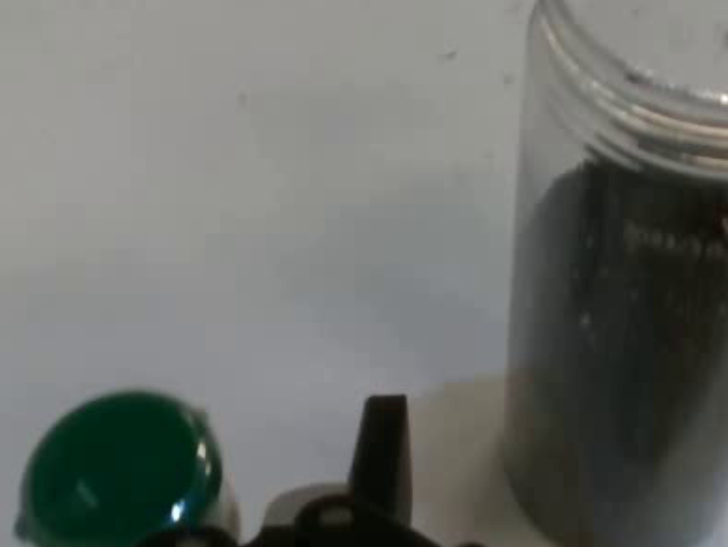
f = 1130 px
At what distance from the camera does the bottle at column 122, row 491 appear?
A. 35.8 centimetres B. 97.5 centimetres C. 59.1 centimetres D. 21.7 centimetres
D.
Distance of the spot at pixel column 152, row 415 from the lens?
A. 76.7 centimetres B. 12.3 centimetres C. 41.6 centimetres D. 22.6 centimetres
D.
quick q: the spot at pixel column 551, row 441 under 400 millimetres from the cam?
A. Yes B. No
A.
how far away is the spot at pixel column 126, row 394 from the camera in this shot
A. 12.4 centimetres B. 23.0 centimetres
B.
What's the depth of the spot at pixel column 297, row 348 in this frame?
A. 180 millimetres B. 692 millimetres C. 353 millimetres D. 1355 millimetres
C.
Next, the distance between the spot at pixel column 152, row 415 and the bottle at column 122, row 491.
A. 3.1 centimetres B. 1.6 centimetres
B.
